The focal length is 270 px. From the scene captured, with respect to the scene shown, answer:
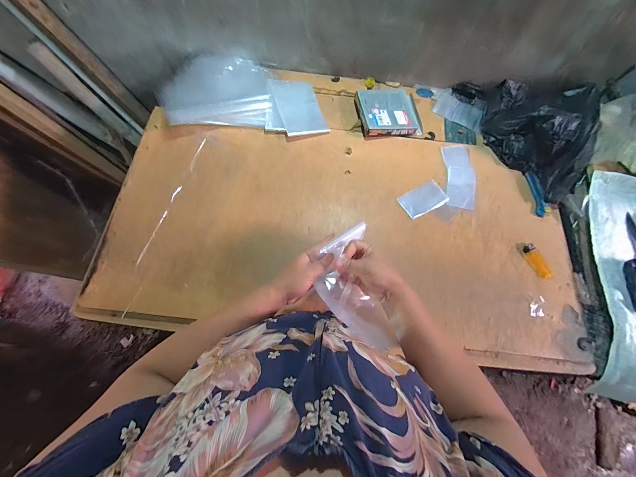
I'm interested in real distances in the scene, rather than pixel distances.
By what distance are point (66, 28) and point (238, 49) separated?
47.9 cm

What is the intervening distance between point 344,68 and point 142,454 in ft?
2.864

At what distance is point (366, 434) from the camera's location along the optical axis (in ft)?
0.688

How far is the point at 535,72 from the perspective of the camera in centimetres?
70.6

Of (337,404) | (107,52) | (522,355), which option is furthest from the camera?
(107,52)

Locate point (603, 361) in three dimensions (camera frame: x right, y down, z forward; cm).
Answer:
(57.8, 24.9, 55.0)

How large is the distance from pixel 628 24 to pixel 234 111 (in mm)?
881

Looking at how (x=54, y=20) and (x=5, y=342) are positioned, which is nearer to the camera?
(x=54, y=20)

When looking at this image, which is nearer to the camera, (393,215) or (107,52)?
(393,215)

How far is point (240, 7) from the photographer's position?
64.9cm

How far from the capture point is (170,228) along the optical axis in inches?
23.59

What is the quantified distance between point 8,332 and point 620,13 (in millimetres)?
2401

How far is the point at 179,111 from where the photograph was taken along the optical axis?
2.116 ft

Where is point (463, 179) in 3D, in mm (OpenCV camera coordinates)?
(361, -147, 676)

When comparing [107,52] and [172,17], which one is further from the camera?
[107,52]

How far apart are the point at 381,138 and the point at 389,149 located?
0.036 m

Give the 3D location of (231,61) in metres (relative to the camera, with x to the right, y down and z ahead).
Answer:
(-0.240, -0.494, 0.757)

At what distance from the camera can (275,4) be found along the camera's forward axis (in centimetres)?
63.2

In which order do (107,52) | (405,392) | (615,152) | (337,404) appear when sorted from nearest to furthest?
(337,404)
(405,392)
(615,152)
(107,52)

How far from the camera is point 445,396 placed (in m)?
0.339

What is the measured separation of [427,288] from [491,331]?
0.475 ft

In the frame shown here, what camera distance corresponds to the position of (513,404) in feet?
4.055

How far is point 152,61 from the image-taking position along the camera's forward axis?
824 mm
